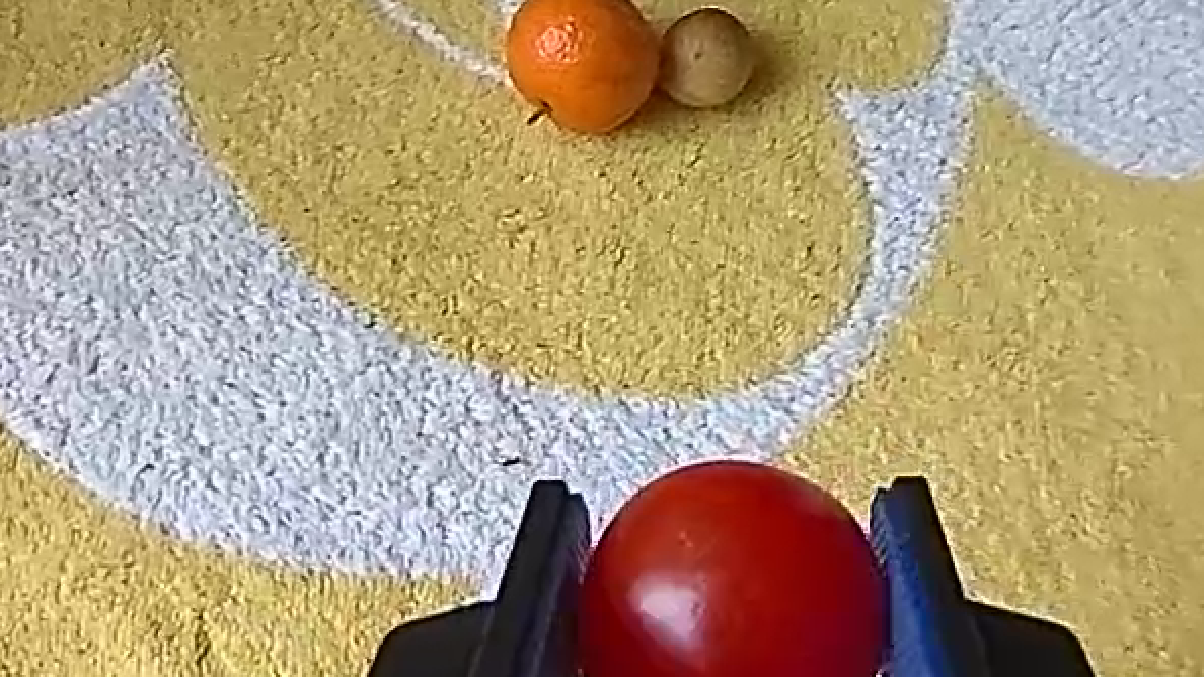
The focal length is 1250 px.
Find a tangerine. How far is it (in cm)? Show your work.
Position in the image: (576, 45)
Endpoints: (522, 5), (644, 102)
Size in pixels = sqrt((644 - 522)**2 + (102 - 5)**2) = 156 px
Physical size ~ 3.9 cm
Distance = focal length * physical size / size in pixels = 1250 * 3.9 / 156 = 31.2 cm
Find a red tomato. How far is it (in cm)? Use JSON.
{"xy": [734, 594], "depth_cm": 10.3}
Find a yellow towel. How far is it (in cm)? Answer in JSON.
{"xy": [25, 274], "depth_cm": 27.5}
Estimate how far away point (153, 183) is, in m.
0.296
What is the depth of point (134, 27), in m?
0.319
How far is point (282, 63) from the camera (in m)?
0.323
